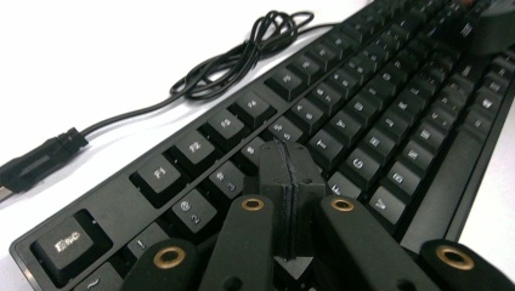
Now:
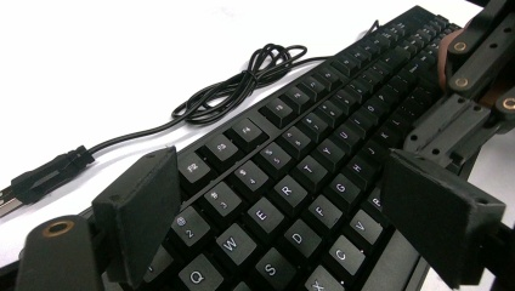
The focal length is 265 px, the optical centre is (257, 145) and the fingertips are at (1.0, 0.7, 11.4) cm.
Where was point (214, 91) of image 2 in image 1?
[214, 64]
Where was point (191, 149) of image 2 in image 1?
[192, 127]
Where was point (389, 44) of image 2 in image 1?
[403, 6]
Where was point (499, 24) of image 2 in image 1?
out of view
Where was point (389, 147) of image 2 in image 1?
[409, 118]
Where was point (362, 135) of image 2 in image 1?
[378, 106]
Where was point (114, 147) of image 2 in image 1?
[109, 128]
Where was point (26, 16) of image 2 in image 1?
out of view
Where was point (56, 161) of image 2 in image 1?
[45, 146]
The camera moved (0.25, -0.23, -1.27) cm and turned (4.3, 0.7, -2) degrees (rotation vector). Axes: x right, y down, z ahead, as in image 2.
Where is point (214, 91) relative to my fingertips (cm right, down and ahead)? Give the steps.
In image 1: (214, 64)
Lens distortion: small
Without the rotation = (214, 64) rotated by (-4.3, -0.7, 2) degrees = (214, 84)
Parallax in y = 84 - 91 = -7 px, too small to triangulate
Estimated depth ≈ 18.2 cm
Right of the camera = (x - centre x) · depth / focal length = (214 - 257) · 18.2 / 265 = -3.0 cm
Down from the camera = (y - centre y) · depth / focal length = (91 - 145) · 18.2 / 265 = -3.7 cm
From the fingertips = (right, down, depth) - fingertips = (-3.0, -3.7, 18.2) - (1.0, 0.7, 11.4) = (-4.0, -4.4, 6.8) cm
If I closed now, would that point be between the fingertips? no
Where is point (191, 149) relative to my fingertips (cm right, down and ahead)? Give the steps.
In image 1: (192, 127)
Lens distortion: small
Without the rotation = (192, 127) rotated by (-4.3, -0.7, 2) degrees = (189, 145)
Parallax in y = 145 - 149 = -4 px, too small to triangulate
Estimated depth ≈ 13.9 cm
Right of the camera = (x - centre x) · depth / focal length = (191 - 257) · 13.9 / 265 = -3.5 cm
Down from the camera = (y - centre y) · depth / focal length = (149 - 145) · 13.9 / 265 = 0.2 cm
From the fingertips = (right, down, depth) - fingertips = (-3.5, 0.2, 13.9) - (1.0, 0.7, 11.4) = (-4.5, -0.5, 2.5) cm
If I closed now, would that point be between the fingertips? no
